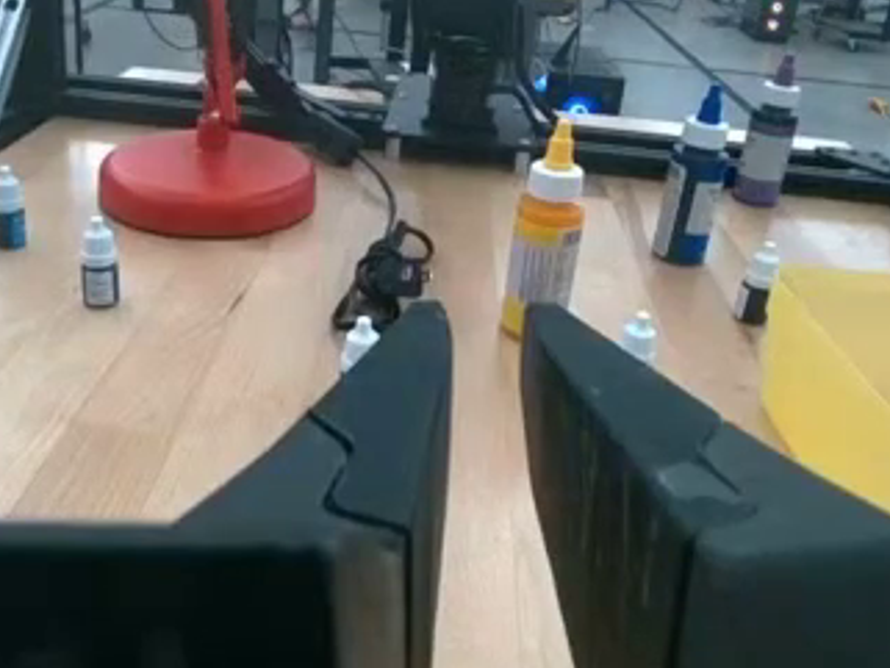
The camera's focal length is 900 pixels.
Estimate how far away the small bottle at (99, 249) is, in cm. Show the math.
Real span: about 4.8 cm
Opposite edges: (99, 217), (99, 306)
Apparent span = 306 - 217 = 89 px
Distance = focal length * real span / apparent span = 900 * 4.8 / 89 = 48.5 cm
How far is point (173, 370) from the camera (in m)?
0.440
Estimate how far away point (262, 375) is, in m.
0.444
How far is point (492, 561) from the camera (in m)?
0.336
